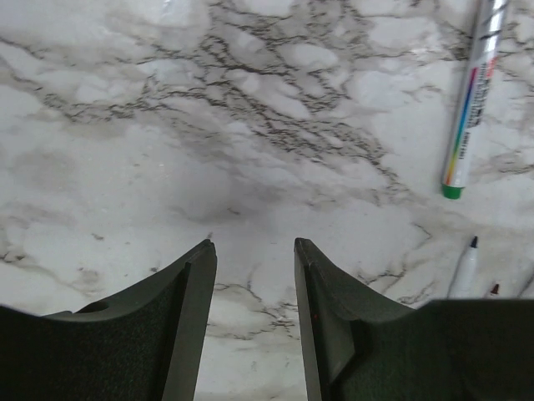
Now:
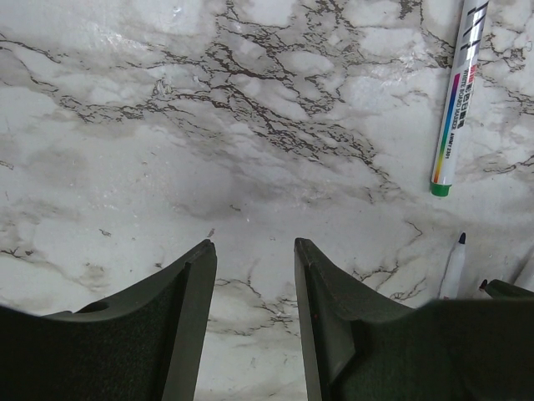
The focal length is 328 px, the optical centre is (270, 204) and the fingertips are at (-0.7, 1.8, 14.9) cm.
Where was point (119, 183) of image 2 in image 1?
[111, 186]
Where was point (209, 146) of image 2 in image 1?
[205, 147]
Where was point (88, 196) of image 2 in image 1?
[78, 200]
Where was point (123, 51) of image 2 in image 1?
[110, 45]
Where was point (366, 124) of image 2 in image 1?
[374, 122]
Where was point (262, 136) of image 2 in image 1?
[261, 136]
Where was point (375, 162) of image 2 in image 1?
[383, 162]
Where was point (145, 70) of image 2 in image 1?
[135, 66]
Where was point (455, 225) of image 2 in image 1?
[467, 228]
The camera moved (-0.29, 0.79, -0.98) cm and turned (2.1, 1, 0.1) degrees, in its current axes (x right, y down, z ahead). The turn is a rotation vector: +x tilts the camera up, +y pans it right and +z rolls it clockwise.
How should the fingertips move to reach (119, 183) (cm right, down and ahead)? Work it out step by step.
Match in image 1: (111, 186)
Lens distortion: small
Corrected for the turn = (111, 186) rotated by (-2.1, -1, -0.1) degrees = (104, 198)
Disparity in x = 104 − 119 = -15 px
Pixels from centre = 104 − 270 = -166 px
Depth = (focal length × move right − pixels from centre × move ahead) / disparity = (328 × (-0.29) − (-166) × (-0.98)) / (-15) = (-95.12 − 162.68) / (-15) = -257.8 / (-15) = 17.2 cm
Right of the camera = (x − centre x) × depth / focal length = (119 − 270) × 17.2 / 328 = -7.9 cm
Down from the camera = (y − centre y) × depth / focal length = (183 − 204) × 17.2 / 328 = -1.1 cm
From the fingertips = (right, down, depth) − fingertips = (-7.9, -1.1, 17.2) − (-0.7, 1.8, 14.9) = (-7.2, -2.9, 2.3) cm
Is that point where the fingertips would close? no
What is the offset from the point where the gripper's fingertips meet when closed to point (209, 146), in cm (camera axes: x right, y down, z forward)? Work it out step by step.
Match in image 1: (205, 147)
Lens distortion: small
Corrected for the turn = (205, 147) rotated by (-2.1, -1, -0.1) degrees = (199, 159)
Disparity in y = 159 − 146 = 13 px
Pixels from centre = 159 − 204 = -45 px
Depth = (focal length × move down − pixels from centre × move ahead) / disparity = (328 × 0.79 − (-45) × (-0.98)) / 13 = (259.12 − 44.1) / 13 = 215.02 / 13 = 16.5 cm
Right of the camera = (x − centre x) × depth / focal length = (209 − 270) × 16.5 / 328 = -3.1 cm
Down from the camera = (y − centre y) × depth / focal length = (146 − 204) × 16.5 / 328 = -2.9 cm
From the fingertips = (right, down, depth) − fingertips = (-3.1, -2.9, 16.5) − (-0.7, 1.8, 14.9) = (-2.4, -4.7, 1.6) cm
Is that point where the fingertips would close? no
